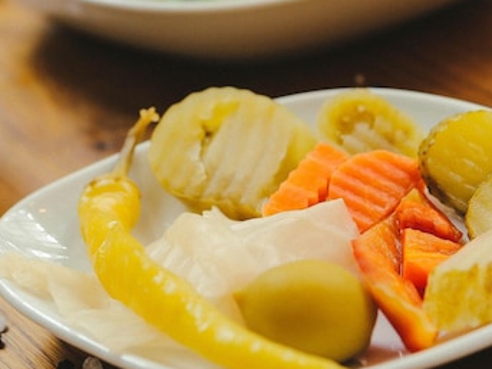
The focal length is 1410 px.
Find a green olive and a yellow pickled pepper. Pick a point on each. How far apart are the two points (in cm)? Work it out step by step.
Green olive: at (310, 309), depth ≈ 34.3 cm
Yellow pickled pepper: at (181, 297), depth ≈ 34.7 cm
Gap in the image plane ≈ 3.2 cm
Depth gap = 34.7 − 34.3 = 0.4 cm
Straight-line distance = √(gap in the image plane² + depth gap²) = √(3.2² + 0.4²) = 3.2 cm
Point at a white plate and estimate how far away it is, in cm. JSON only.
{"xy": [386, 353], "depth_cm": 35.4}
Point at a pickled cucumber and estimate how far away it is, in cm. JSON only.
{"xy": [227, 150], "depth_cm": 41.9}
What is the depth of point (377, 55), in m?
0.551
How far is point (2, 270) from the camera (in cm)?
38.6
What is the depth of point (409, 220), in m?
0.390
